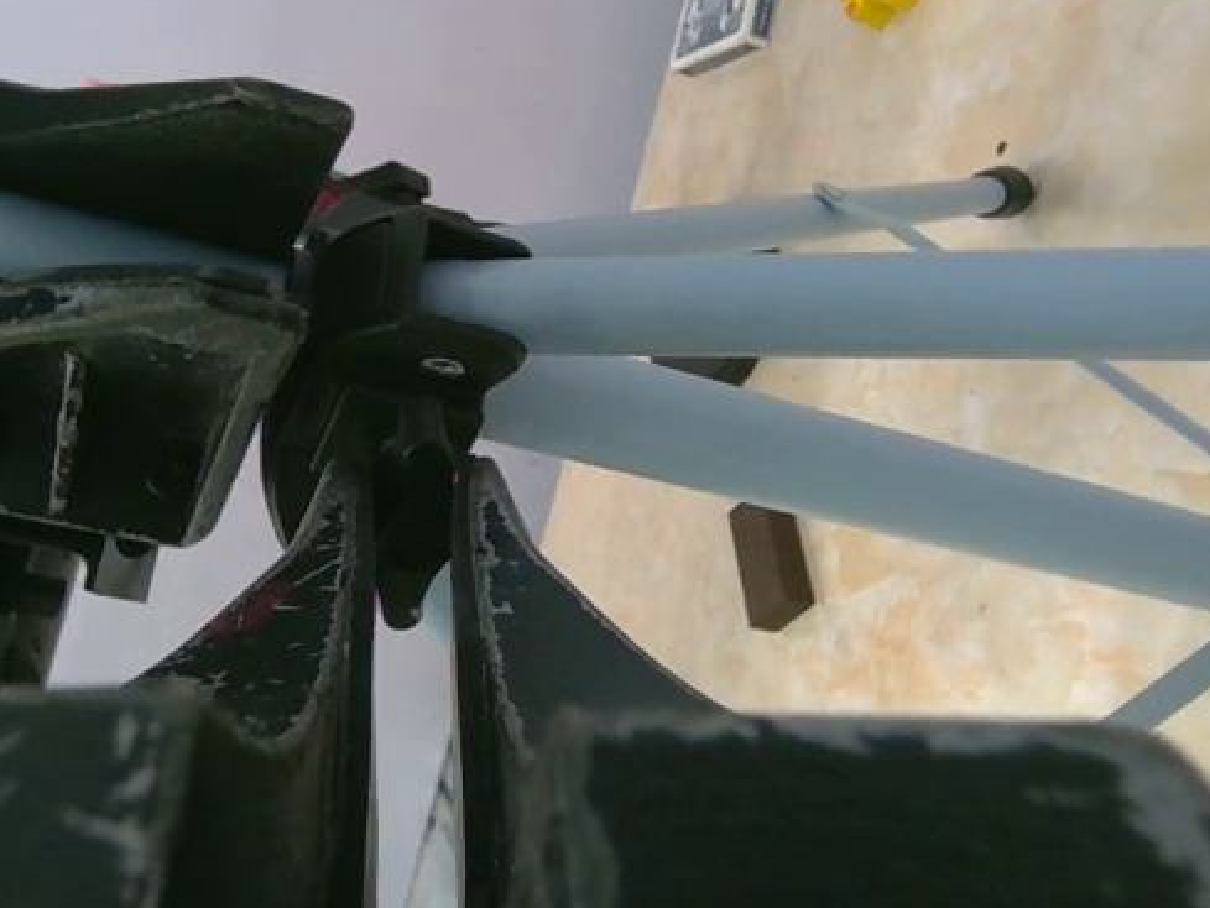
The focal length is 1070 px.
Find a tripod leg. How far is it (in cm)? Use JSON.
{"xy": [634, 416], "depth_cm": 17.0}
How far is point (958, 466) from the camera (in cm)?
19.1
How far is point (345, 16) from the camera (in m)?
0.736
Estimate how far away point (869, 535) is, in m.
0.431
